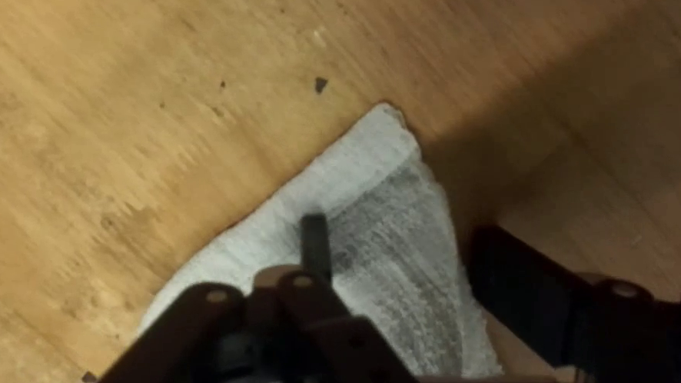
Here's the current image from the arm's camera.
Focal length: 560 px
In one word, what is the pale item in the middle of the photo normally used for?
Wiping
Depth reading at the towel seen at (378,141)? A rough figure will do. Say it as you would aloud.
One hundred fifty-five millimetres
how far away is point (491,143) from the camera in this shot
A rough figure will do. Say it as you would aloud.
One hundred fifty-four millimetres
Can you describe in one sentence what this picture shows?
A whitish-grey piece of cloth lies on a light brown wooden surface, with dark gripper parts in front of it and a few small dark specks nearby.
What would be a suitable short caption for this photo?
A dark gripper reaches over a pale cloth on a wooden surface.
